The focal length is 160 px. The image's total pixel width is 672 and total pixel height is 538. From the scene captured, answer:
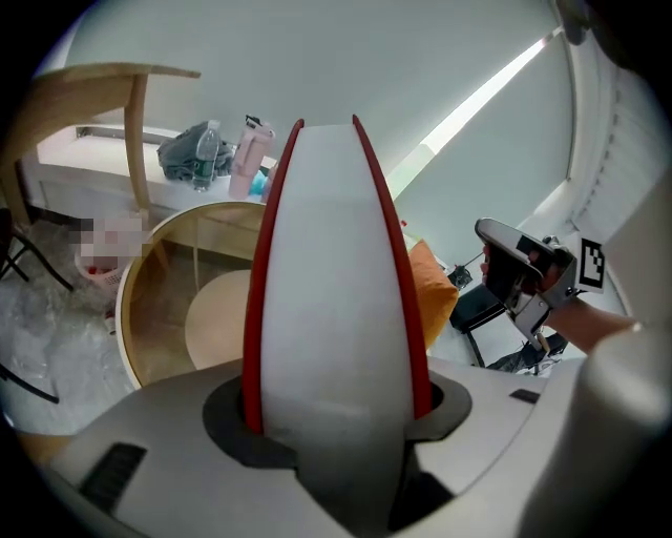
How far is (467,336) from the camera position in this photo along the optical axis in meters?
2.089

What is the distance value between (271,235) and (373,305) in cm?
5.5

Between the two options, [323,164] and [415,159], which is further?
[415,159]

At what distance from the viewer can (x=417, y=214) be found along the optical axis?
93.5 cm

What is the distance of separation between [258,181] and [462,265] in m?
2.266

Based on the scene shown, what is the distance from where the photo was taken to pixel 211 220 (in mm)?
364

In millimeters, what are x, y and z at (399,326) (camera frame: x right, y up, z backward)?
(24, -22, -58)

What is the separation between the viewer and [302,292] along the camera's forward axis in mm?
62

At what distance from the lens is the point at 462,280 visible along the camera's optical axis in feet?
5.320

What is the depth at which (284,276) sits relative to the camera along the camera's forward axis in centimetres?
6.4

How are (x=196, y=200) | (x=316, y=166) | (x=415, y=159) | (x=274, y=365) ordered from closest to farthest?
(x=274, y=365) → (x=316, y=166) → (x=196, y=200) → (x=415, y=159)

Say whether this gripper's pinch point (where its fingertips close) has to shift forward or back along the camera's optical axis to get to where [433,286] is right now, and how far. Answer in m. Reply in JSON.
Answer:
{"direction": "forward", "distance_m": 0.310}

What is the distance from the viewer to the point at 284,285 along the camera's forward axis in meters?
0.063

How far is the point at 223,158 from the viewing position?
17.12 inches

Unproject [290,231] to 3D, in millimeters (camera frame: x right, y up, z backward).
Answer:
(-22, 19, -71)

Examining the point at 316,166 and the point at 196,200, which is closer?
the point at 316,166

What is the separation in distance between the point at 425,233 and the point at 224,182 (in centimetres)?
127.0

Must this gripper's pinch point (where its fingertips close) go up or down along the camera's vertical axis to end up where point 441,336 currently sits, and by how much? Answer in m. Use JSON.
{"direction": "down", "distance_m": 0.714}

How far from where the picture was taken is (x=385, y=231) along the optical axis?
7.1 cm

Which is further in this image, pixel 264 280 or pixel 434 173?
pixel 434 173

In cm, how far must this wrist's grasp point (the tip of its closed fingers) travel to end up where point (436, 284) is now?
41.2

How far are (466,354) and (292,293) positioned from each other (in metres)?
2.781

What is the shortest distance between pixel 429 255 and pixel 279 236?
2.128 feet

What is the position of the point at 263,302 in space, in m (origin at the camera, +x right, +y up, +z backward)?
(-0.031, -0.013, -0.062)

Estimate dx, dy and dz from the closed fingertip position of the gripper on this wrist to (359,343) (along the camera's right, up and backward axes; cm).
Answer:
(0.0, 2.6, 5.3)

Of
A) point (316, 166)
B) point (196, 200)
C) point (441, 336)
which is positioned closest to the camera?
point (316, 166)
